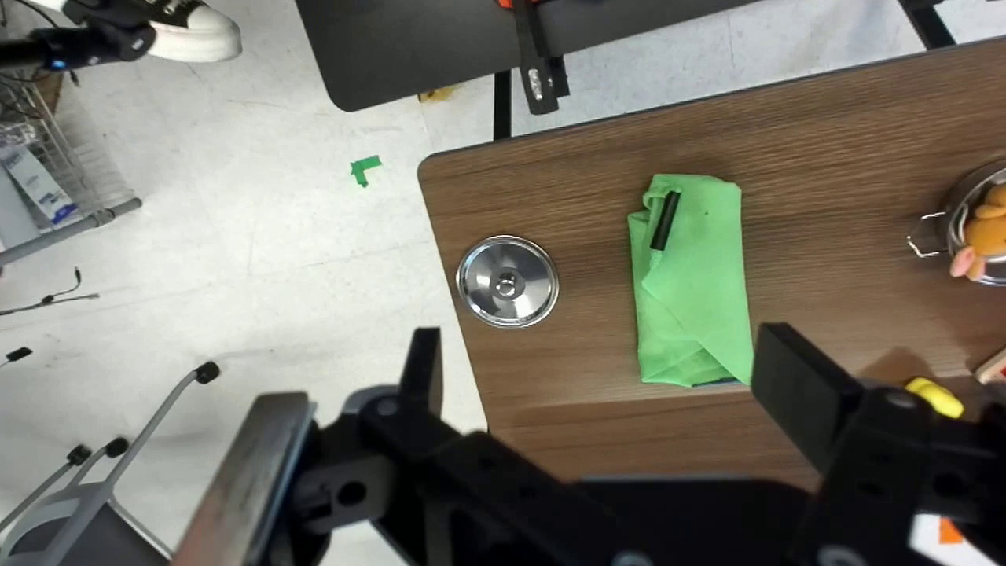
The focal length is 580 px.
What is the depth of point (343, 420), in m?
0.116
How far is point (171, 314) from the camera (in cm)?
167.5
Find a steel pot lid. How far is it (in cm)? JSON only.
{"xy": [507, 281], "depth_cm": 56.8}
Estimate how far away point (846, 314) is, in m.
0.522
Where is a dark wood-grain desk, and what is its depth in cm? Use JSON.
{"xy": [581, 188], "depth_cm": 52.2}
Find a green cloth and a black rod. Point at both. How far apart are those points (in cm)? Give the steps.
Green cloth: pixel (700, 290), depth: about 52.1 cm
Black rod: pixel (664, 220), depth: about 49.3 cm
Offset across the image: about 7.3 cm
Depth offset = 52.1 - 49.3 = 2.8 cm
Total distance = sqrt(offset across the image^2 + depth offset^2) = sqrt(7.3^2 + 2.8^2) = 7.8 cm
